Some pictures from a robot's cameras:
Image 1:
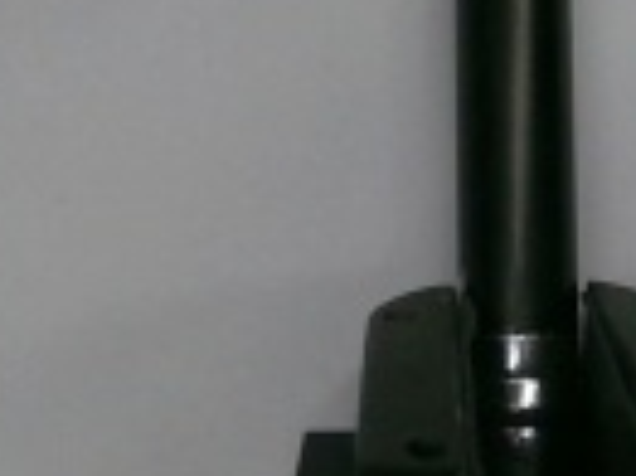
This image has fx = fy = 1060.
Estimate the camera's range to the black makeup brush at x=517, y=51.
Roughly 89 mm from the viewpoint.
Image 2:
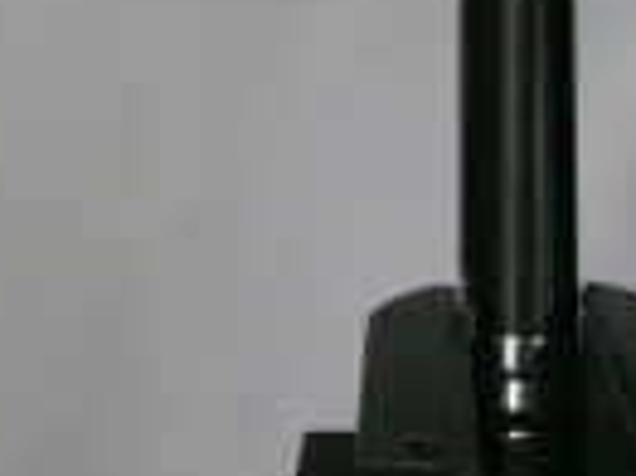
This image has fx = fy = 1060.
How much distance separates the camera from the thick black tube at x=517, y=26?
That's 89 mm.
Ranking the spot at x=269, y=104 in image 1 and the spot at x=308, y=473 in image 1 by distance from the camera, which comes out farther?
The spot at x=269, y=104 in image 1 is the farther one.
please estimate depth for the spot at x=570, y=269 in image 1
89 mm, roughly.
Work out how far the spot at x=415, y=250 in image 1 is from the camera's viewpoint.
Estimated at 112 mm.
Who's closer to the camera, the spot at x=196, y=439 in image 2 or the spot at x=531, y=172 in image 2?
The spot at x=531, y=172 in image 2, by the look of it.
